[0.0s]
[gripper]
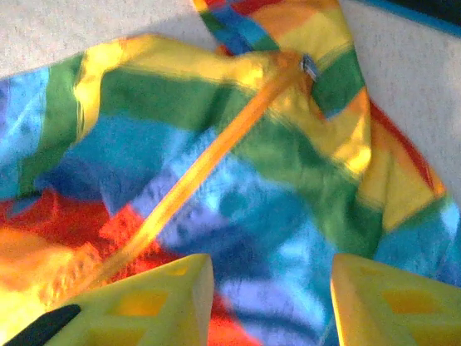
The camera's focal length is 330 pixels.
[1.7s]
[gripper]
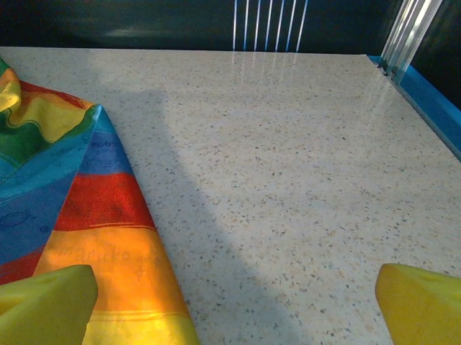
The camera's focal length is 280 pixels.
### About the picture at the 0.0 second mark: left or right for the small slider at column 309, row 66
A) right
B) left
A

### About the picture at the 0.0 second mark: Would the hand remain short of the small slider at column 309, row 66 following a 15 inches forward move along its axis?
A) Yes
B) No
B

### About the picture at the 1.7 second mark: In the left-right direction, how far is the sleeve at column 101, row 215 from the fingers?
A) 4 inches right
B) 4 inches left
B

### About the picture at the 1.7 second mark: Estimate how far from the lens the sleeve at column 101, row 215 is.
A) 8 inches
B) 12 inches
A

